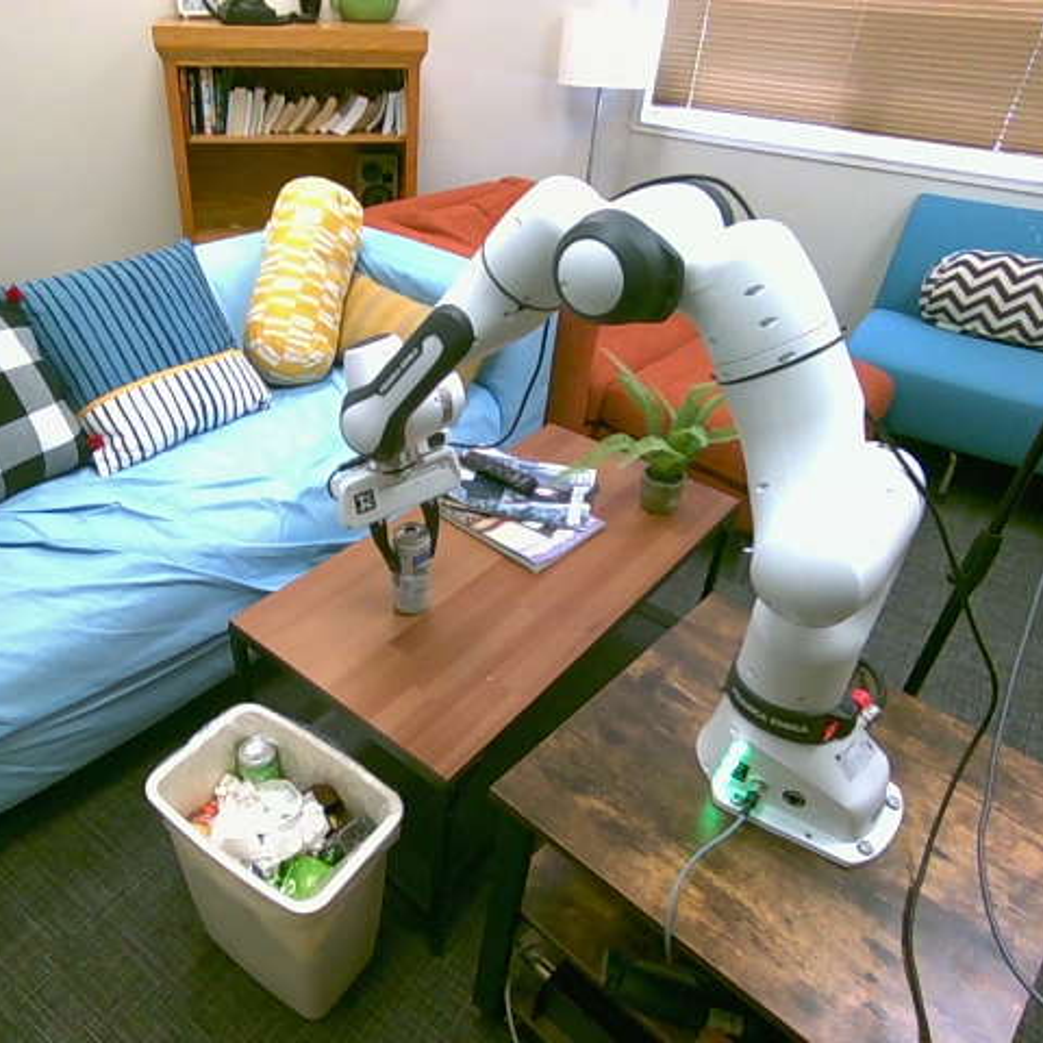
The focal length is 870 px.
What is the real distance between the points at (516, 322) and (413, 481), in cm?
37.4
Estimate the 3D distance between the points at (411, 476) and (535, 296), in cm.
41.0
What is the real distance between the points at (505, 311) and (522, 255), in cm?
6.6
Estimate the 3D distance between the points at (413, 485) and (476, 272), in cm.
39.9
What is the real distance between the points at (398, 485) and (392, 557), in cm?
11.3
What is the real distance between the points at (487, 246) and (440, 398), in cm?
22.5
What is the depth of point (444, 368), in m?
0.967
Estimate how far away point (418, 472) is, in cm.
126.1
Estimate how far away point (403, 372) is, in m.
0.999
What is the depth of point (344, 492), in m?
1.212
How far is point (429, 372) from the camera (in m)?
0.978
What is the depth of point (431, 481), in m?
1.272
